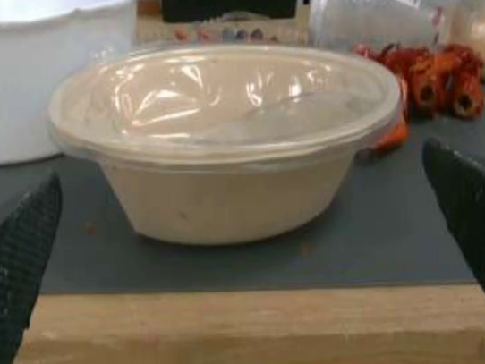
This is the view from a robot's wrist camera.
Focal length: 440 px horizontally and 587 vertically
[INFO] the beige bowl width across: 154 mm
